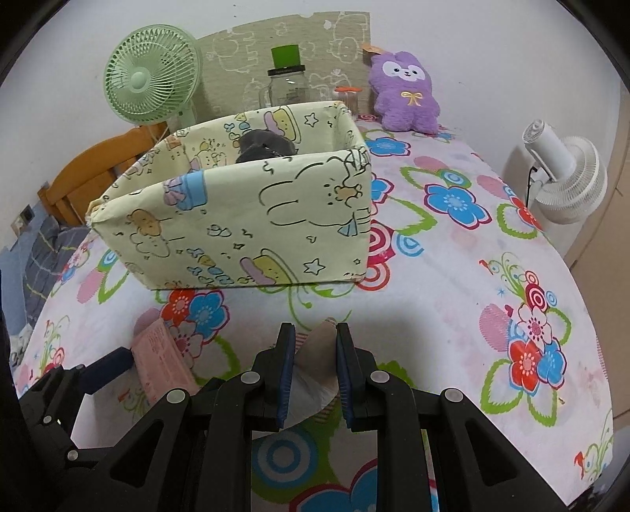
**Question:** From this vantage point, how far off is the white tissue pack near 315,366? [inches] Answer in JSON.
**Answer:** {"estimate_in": 4.4}

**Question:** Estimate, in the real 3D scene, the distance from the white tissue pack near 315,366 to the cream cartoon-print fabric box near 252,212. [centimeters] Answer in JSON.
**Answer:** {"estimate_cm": 8.4}

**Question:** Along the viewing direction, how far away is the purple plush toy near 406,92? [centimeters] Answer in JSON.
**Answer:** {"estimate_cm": 34.5}

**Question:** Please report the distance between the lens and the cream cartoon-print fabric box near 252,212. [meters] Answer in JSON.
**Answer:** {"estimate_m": 0.122}

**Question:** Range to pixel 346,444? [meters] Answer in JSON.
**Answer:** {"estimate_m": 0.104}

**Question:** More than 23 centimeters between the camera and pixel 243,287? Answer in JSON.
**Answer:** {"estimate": false}

